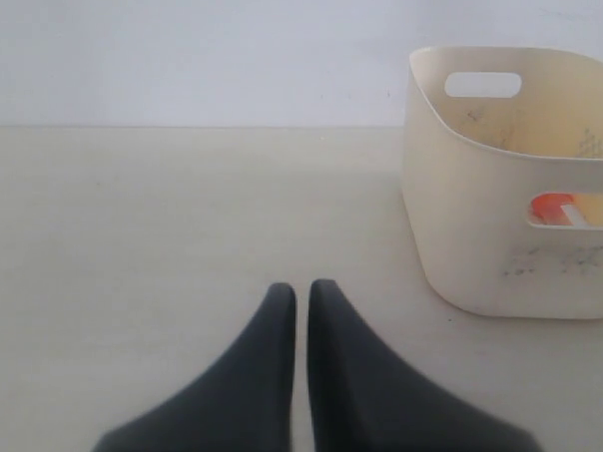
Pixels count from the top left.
Q1. Is the camera closer to the spot at [519, 178] than to the spot at [51, 165]? Yes or no?
A1. Yes

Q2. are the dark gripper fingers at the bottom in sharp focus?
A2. no, they're blurry

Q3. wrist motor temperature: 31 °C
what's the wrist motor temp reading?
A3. 31 °C

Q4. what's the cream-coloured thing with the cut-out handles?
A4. a plastic storage basket

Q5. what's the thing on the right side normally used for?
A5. storing or carrying items

Q6. Estimate depth: the spot seen at [555, 206].
A6. 47.2 centimeters

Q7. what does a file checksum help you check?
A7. It helps you check whether a file has been corrupted or changed.

